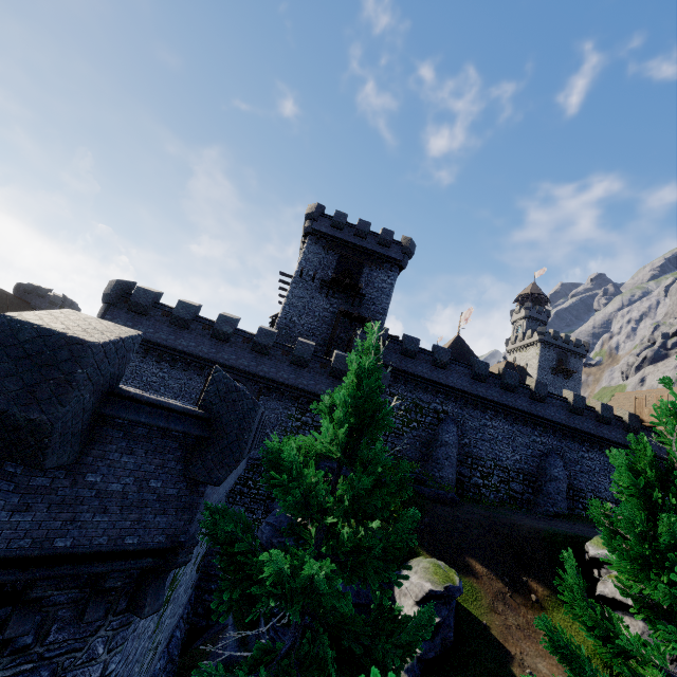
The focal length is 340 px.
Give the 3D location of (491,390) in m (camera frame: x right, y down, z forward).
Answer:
(13.87, 4.75, 30.72)

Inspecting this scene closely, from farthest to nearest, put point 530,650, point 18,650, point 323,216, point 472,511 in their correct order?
point 323,216, point 472,511, point 530,650, point 18,650

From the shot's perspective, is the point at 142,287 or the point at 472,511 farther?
the point at 142,287

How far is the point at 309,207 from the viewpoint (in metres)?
34.2

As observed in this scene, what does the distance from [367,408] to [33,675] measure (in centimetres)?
699

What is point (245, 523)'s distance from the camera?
6.41 meters

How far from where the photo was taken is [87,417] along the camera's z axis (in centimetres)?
518

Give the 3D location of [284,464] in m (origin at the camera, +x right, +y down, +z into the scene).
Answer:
(-0.99, 2.31, 6.18)

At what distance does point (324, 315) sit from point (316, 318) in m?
0.79

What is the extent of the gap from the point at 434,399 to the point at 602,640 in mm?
24402

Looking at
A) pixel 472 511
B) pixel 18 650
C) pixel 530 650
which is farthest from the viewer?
pixel 472 511

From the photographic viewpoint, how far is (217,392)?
7250 millimetres

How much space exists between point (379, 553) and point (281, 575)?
6.18 feet

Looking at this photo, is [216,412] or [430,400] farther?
[430,400]

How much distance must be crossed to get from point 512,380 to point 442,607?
23302 mm

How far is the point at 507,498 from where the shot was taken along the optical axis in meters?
29.0

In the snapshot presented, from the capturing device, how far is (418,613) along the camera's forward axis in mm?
5816

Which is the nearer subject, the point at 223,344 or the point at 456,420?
the point at 223,344

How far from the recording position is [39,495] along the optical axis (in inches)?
197

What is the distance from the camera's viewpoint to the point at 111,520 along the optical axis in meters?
5.78

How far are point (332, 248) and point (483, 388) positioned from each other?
1934 centimetres

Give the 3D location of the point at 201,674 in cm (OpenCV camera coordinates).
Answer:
(-189, 463, 466)

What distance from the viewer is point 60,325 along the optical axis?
16.5 feet
